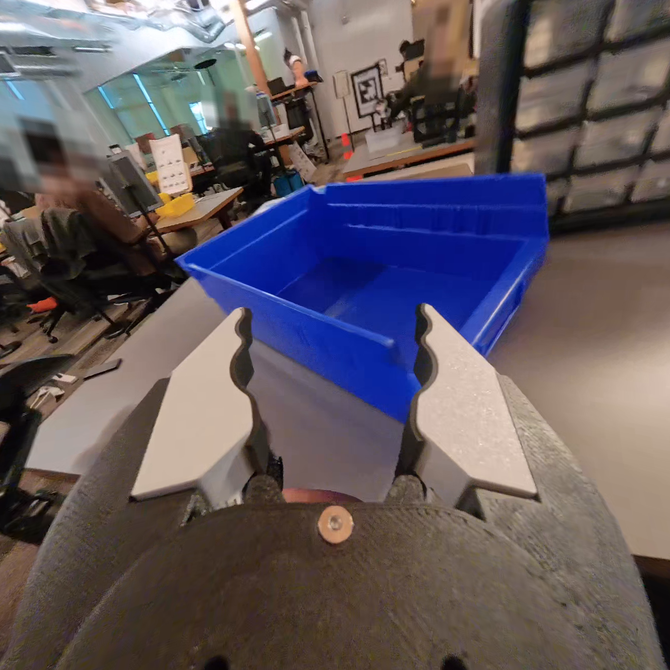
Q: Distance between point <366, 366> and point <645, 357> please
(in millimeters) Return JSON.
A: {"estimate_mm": 199}
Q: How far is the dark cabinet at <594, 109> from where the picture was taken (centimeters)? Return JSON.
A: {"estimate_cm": 25.9}
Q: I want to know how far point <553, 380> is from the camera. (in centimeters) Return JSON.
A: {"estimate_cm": 20.2}
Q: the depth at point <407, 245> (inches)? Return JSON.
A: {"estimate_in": 13.1}
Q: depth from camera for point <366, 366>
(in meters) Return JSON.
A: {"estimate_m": 0.172}
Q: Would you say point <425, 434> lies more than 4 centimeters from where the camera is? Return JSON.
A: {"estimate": true}
